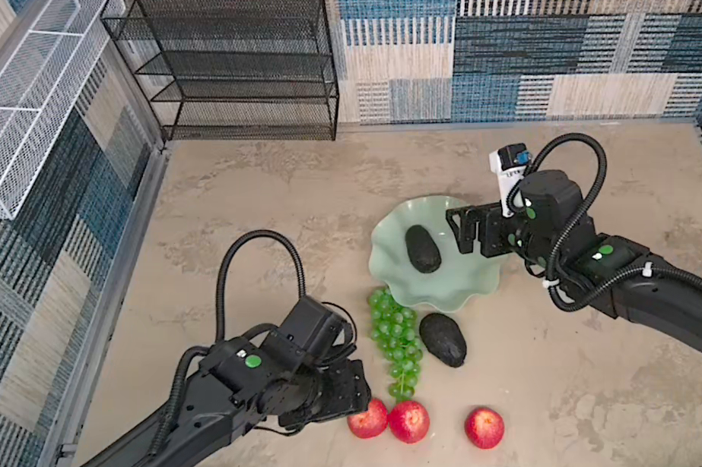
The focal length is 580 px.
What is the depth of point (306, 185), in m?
1.152
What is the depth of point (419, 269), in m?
0.979
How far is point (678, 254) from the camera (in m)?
1.031
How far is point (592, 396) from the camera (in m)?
0.874
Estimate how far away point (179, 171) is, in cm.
117.6
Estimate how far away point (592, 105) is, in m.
1.245
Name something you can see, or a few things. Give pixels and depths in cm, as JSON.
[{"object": "dark avocado", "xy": [424, 254], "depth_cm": 98.6}, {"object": "dark avocado near bowl", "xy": [441, 334], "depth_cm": 88.5}, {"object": "green fake grape bunch", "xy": [397, 325], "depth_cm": 89.2}]
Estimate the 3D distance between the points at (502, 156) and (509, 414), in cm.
39.1
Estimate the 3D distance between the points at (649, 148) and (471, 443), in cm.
71.8
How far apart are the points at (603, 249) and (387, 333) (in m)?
0.387
